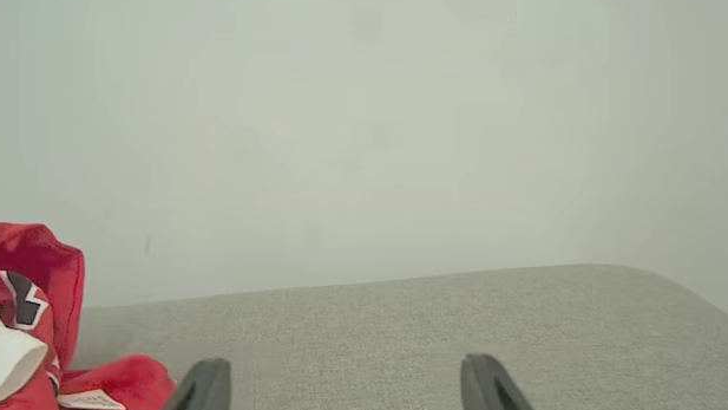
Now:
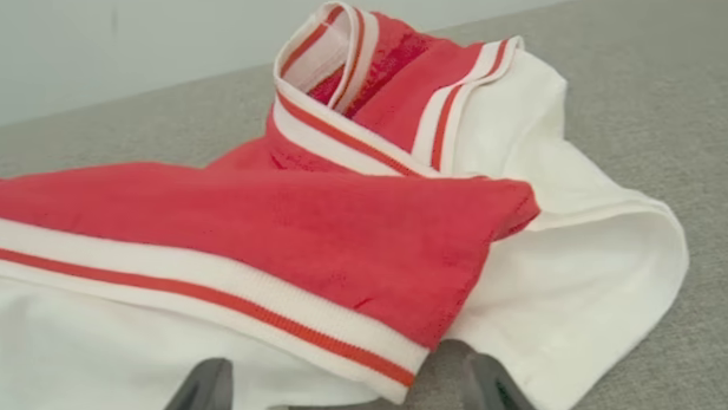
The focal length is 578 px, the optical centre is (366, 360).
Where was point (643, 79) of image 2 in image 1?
[519, 332]
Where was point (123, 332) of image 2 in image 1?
out of view
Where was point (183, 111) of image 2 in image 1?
[201, 320]
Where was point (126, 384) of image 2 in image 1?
out of view
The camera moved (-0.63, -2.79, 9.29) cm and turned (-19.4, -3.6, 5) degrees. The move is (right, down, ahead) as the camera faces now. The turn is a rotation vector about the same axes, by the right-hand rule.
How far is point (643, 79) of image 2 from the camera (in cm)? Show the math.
Same point in image 1: (519, 332)
Lens distortion: small
Corrected for the turn = (519, 332) rotated by (19.4, 3.6, -5) degrees = (561, 105)
Disparity in x = 561 - 643 = -82 px
Pixels from centre = 561 - 366 = 195 px
Depth = (focal length × move right - pixels from centre × move ahead) / disparity = (578 × (-0.63) - 195 × 9.29) / (-82) = (-364.14 - 1811.55) / (-82) = -2175.69 / (-82) = 26.5 cm
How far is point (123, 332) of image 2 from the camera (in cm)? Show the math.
Same point in image 1: out of view, so can't triangulate
Depth by eye ≈ 14.8 cm
